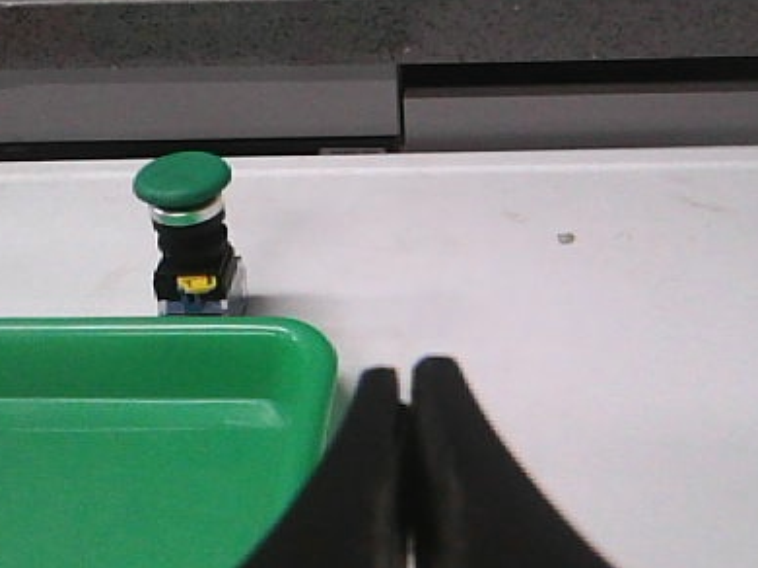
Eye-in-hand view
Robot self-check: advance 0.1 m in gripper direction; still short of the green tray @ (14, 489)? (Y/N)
Y
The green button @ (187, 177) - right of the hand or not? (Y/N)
N
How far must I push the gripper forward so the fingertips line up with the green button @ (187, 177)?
Roughly 25.5 cm
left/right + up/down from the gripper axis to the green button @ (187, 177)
8.9 cm to the left / 6.3 cm down
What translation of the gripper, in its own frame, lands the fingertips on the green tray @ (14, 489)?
14.0 cm to the left / 15.2 cm down / 18.0 cm forward
